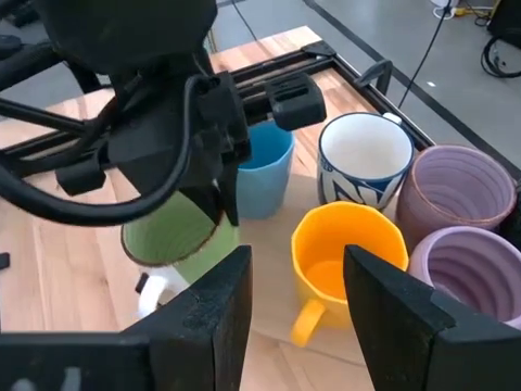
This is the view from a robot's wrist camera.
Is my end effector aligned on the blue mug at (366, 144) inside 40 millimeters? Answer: no
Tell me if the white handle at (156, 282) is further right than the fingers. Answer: no
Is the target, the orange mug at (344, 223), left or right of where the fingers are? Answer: Right, that's it.
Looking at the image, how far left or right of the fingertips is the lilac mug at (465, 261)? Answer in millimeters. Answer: Roughly 150 millimeters right.
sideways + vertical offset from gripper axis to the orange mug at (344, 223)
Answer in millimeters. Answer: You'd move 56 millimeters right and 75 millimeters down.
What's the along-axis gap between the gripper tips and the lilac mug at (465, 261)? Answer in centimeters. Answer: Estimated 15.3 centimeters.
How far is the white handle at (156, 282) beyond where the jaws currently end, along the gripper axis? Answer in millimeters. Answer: About 136 millimeters along the axis.
